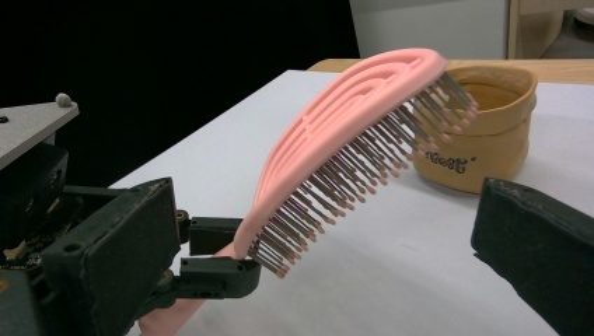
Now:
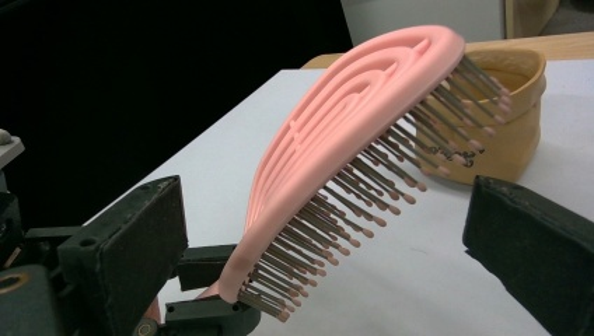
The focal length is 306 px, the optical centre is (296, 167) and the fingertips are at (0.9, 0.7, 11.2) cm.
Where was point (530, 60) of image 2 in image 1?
[524, 79]
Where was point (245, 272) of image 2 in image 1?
[254, 233]
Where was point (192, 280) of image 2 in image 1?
[202, 247]
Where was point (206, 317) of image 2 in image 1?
[215, 271]
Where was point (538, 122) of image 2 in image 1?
[527, 137]
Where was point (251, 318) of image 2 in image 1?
[252, 278]
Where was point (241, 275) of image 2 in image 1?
[251, 235]
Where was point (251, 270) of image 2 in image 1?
[259, 232]
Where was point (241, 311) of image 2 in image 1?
[244, 271]
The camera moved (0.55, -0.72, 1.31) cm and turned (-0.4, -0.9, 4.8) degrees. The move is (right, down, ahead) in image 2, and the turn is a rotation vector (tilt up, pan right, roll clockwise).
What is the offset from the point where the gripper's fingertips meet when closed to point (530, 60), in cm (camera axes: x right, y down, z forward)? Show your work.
Same point in image 1: (524, 79)
Lens distortion: small
With the camera's turn undone = (524, 79) rotated by (0.4, 0.9, -4.8) degrees = (524, 56)
Shift in x = 524 - 530 = -6 px, too small to triangulate
Estimated depth ~ 19.2 cm
Right of the camera ~ 14.9 cm
Down from the camera ~ -6.8 cm
From the fingertips = (right, down, depth) - fingertips = (14.9, -6.8, 19.2) - (0.9, 0.7, 11.2) = (14.0, -7.5, 8.0) cm
Would closing now pinch that exact spot? no
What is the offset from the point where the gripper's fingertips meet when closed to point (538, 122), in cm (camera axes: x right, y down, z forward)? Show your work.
Same point in image 1: (527, 137)
Lens distortion: small
With the camera's turn undone = (527, 137) rotated by (0.4, 0.9, -4.8) degrees = (531, 115)
Shift in x = 531 - 538 = -7 px, too small to triangulate
Estimated depth ~ 20.1 cm
Right of the camera ~ 16.1 cm
Down from the camera ~ -3.0 cm
From the fingertips = (right, down, depth) - fingertips = (16.1, -3.0, 20.1) - (0.9, 0.7, 11.2) = (15.2, -3.7, 8.9) cm
Would closing now pinch that exact spot? no
